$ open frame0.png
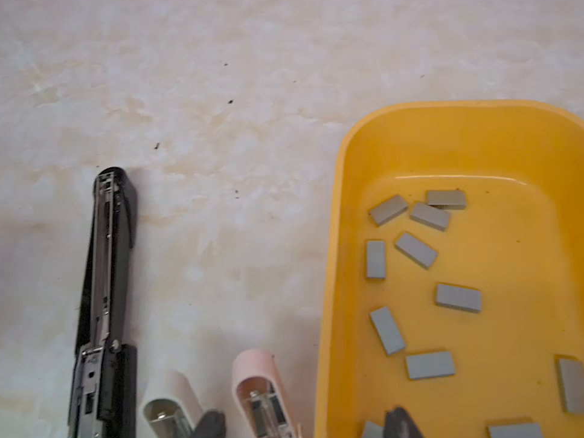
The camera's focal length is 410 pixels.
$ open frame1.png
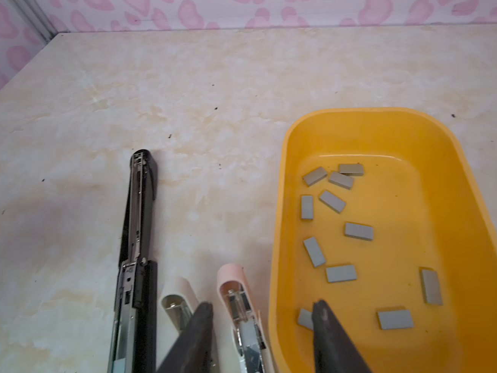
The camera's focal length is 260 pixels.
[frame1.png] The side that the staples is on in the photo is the right.
